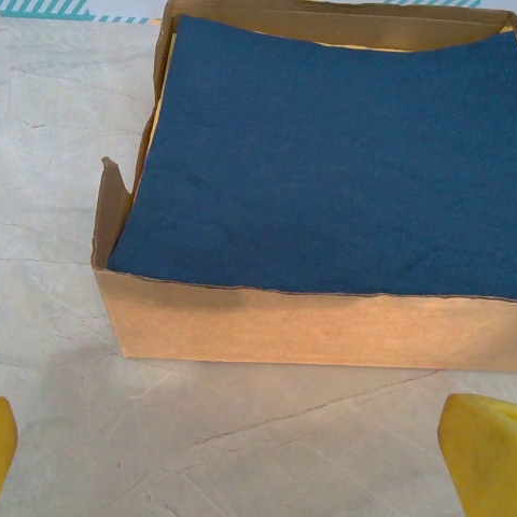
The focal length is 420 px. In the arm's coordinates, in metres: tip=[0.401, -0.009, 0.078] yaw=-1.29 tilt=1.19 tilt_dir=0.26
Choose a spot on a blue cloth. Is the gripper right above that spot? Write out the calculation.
Blue cloth: pixel (310, 167)
Going straight down, the gripper lands at: (216, 490)
Offset right in the image ≈ 0.040 m
Offset up in the image ≈ 0.125 m
Image right, in the arm's axes = (cos(yaw), sin(yaw)) = (cos(-1.29), sin(-1.29)) = (0.277, -0.961)
Image up, in the arm's axes = (-sin(yaw), cos(yaw)) = (0.961, 0.277)
Move = offset right · image right + offset up · image up = 0.040 · (0.277, -0.961) + 0.125 · (0.961, 0.277) = (0.131, -0.004) m
Goal = tip + move = (0.401, -0.009) + (0.131, -0.004) = (0.532, -0.013) m
Length of the move = √(0.131² + (-0.004)²) = 0.131 m
Lined up (within 0.02 m)? 0.131 ≥ 0.02, so no
